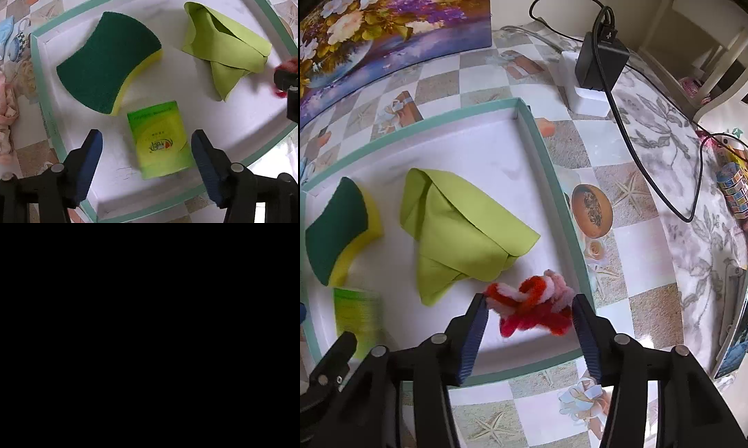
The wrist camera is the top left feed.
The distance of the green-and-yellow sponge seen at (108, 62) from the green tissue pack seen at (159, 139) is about 0.085 m.
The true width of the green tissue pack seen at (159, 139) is 0.048 m.
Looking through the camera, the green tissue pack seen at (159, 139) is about 0.154 m away.
